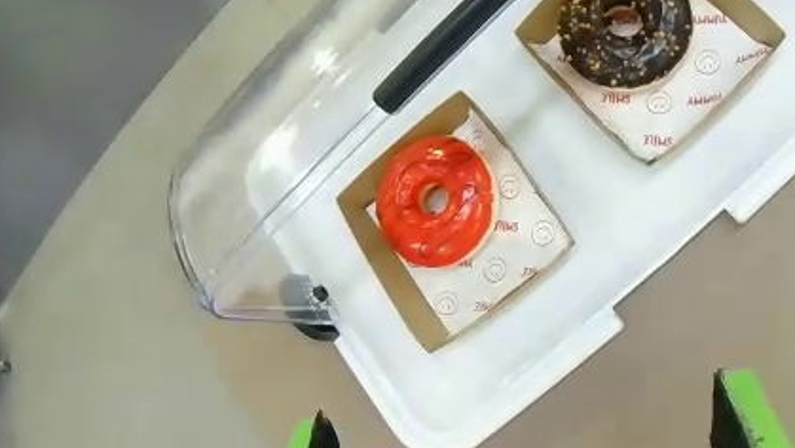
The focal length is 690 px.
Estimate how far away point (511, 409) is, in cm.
45.4
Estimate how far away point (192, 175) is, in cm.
40.3
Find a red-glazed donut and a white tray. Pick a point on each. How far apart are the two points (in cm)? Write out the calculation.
Red-glazed donut: pixel (433, 166), depth ≈ 48.5 cm
White tray: pixel (632, 213), depth ≈ 45.7 cm
Difference across the image ≈ 14.0 cm
Depth difference = 48.5 - 45.7 = 2.8 cm
Distance = √(difference across the image² + depth difference²) = √(14.0² + 2.8²) = 14.3 cm
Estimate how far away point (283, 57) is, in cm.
38.0
